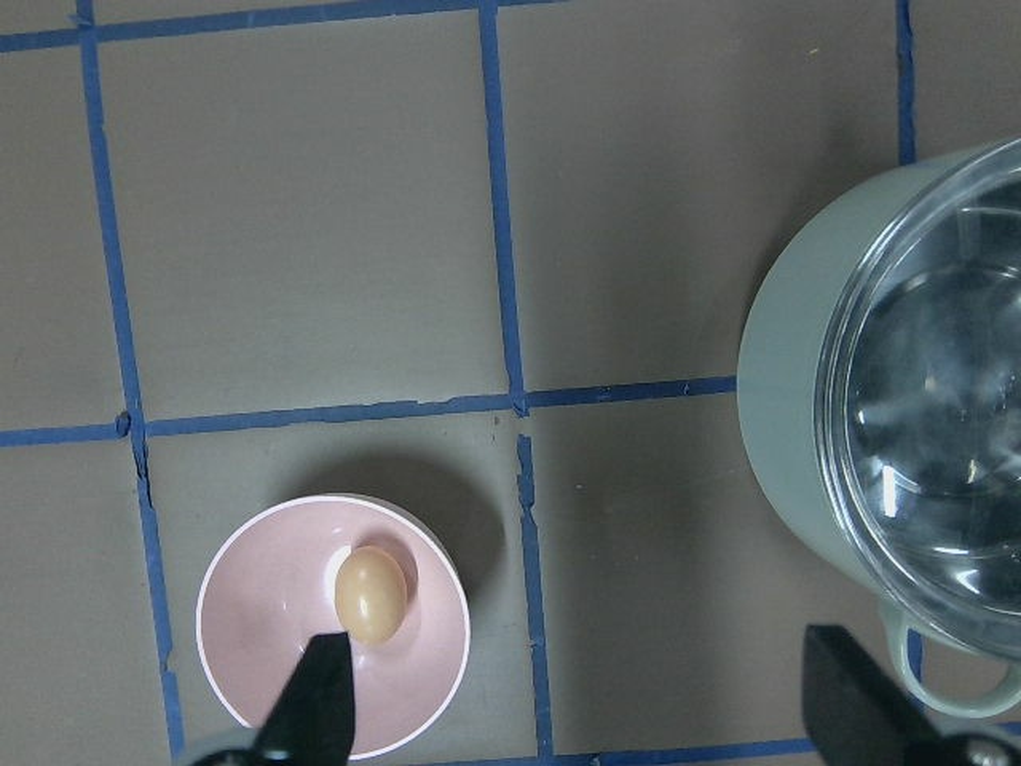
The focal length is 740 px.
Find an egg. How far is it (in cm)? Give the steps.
Position in the image: (370, 596)
Edge pixels: (371, 544), (371, 645)
Apparent size = 645 - 544 = 101 px
True size: about 5.8 cm
Depth = focal length * true size / apparent size = 740 * 5.8 / 101 = 42.5 cm
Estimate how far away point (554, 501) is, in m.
0.46
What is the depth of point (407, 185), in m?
0.45
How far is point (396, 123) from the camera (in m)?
0.44
